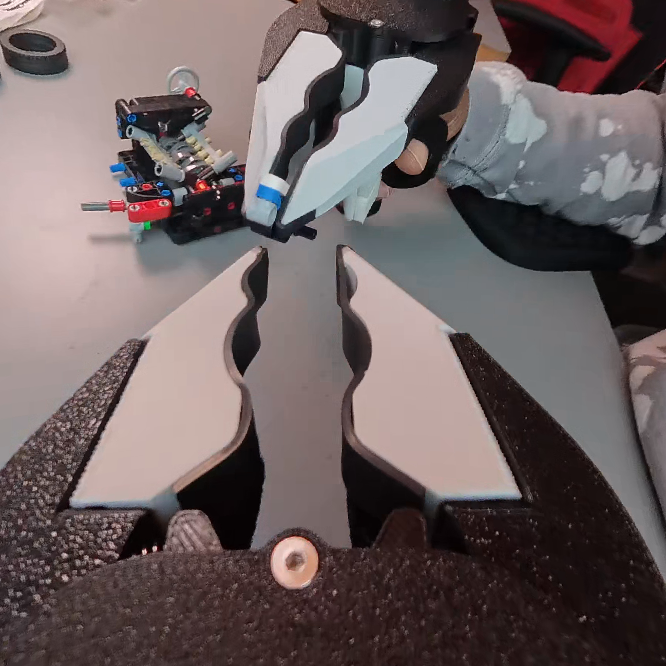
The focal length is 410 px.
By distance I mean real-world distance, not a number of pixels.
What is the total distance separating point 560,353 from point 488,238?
0.103 m

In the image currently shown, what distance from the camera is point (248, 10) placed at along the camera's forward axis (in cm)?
45.9

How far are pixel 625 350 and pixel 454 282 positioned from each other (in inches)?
5.68

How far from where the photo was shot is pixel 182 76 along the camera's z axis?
25.7 centimetres

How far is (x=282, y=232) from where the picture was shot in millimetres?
141

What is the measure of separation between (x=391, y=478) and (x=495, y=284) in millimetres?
275

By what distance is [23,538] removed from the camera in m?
0.058

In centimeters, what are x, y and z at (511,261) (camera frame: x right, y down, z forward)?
(14.1, -6.0, 33.2)

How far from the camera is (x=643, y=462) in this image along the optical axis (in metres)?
0.262

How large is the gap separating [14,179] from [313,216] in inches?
8.21

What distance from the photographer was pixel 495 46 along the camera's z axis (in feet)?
1.804

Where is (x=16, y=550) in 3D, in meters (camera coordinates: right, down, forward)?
(-0.043, 0.029, 0.057)

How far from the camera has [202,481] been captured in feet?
0.220

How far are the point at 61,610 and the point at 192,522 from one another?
1.7 centimetres

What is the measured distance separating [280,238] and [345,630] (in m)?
0.117

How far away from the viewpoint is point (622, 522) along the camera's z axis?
6.5 cm

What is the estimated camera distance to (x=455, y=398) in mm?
83

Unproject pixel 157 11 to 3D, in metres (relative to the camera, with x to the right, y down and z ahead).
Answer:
(-0.185, -0.342, 0.397)
